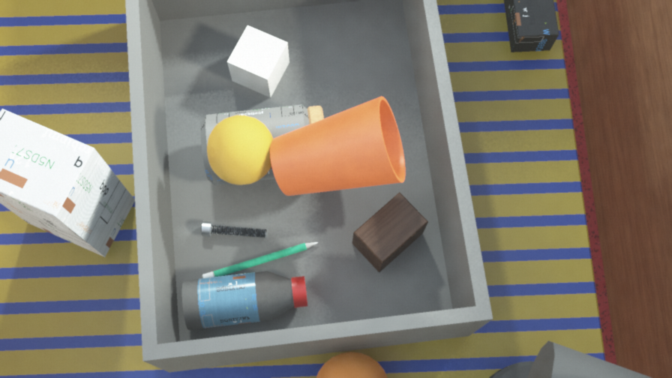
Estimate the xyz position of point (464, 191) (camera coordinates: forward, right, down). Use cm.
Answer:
(72.5, 11.6, 0.2)

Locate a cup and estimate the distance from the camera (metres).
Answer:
(340, 151), 0.701 metres

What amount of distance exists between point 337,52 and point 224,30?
0.423 feet

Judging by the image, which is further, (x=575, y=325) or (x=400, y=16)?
(x=400, y=16)

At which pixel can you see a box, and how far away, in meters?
[60, 184], 0.681 meters

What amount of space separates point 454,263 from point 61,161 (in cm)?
37.2

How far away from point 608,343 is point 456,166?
87.7cm

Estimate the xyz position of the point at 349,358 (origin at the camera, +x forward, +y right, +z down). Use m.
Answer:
(0.744, 0.013, 0.157)

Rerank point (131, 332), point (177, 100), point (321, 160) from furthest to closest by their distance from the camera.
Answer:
point (177, 100)
point (131, 332)
point (321, 160)

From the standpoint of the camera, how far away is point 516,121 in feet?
2.873

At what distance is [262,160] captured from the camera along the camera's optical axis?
731mm

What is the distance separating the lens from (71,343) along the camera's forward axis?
0.799 m

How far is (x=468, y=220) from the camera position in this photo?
717 mm

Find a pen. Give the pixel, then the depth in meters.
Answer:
(259,260), 0.816 meters

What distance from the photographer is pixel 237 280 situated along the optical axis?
773 millimetres

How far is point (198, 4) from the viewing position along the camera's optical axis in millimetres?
879

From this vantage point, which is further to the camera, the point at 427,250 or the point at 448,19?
the point at 448,19

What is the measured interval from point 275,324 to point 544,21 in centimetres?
43.2

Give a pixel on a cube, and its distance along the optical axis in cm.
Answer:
(259,61), 83.8 cm

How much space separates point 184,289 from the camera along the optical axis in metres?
0.768

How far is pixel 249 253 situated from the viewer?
825 mm
